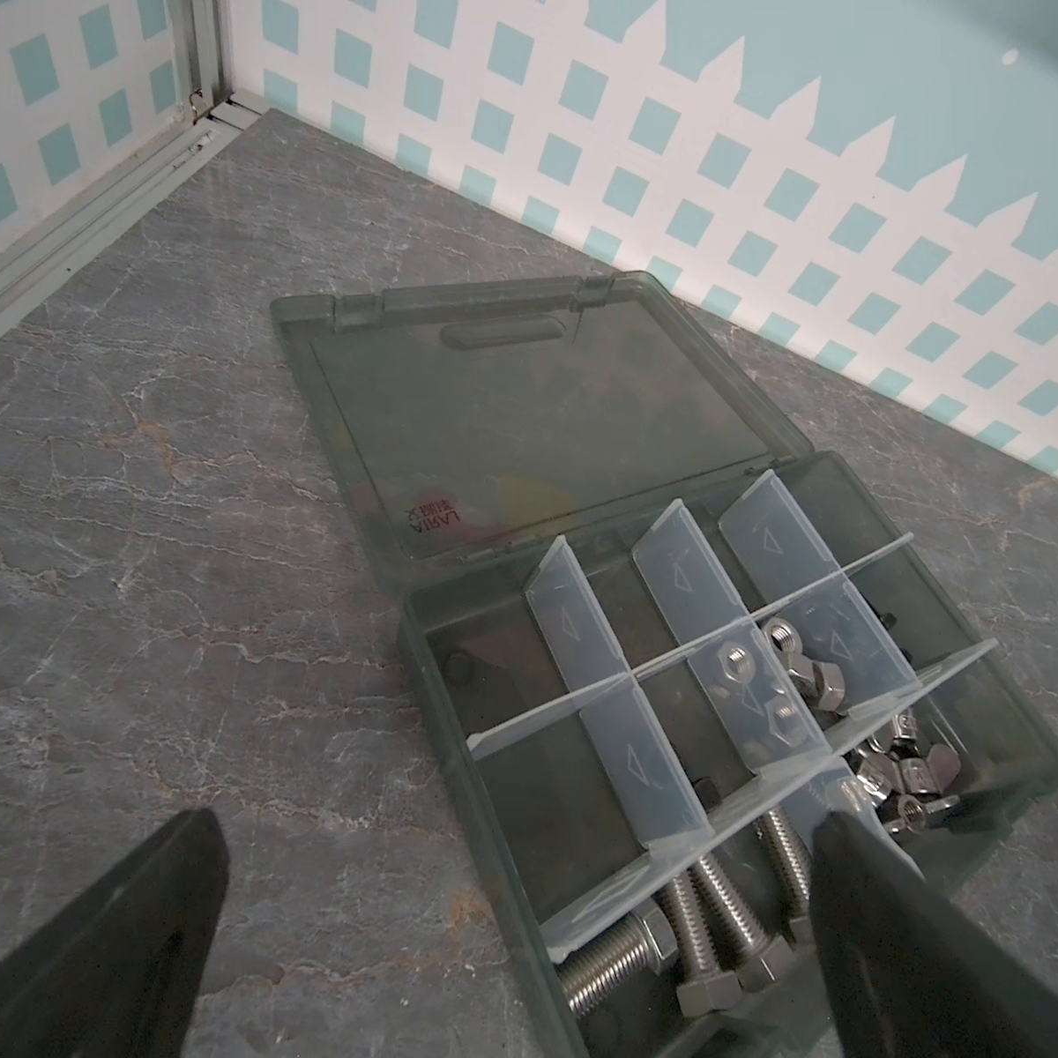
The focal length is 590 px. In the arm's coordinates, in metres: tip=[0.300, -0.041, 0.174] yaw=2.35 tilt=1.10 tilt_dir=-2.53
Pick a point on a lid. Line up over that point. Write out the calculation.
Lid: pixel (518, 406)
Spot straight below the gripper: (373, 913)
Gap right in the picture ≈ 0.062 m
Gap up in the picture ≈ 0.259 m
Picture right, in the arm's axes = (cos(yaw), sin(yaw)) = (cos(2.35), sin(2.35)) = (-0.703, 0.711)
Picture up, in the arm's axes = (-sin(yaw), cos(yaw)) = (-0.711, -0.703)
Move = gap right * picture right + gap up * picture up = 0.062 * (-0.703, 0.711) + 0.259 * (-0.711, -0.703) = (-0.228, -0.138) m
New position = tip + move = (0.300, -0.041) + (-0.228, -0.138) = (0.072, -0.179) m
Length of the move = sqrt((-0.228)^2 + (-0.138)^2) = 0.267 m
Lined up to begin with (within 0.02 m)? 0.267 >= 0.02, so no
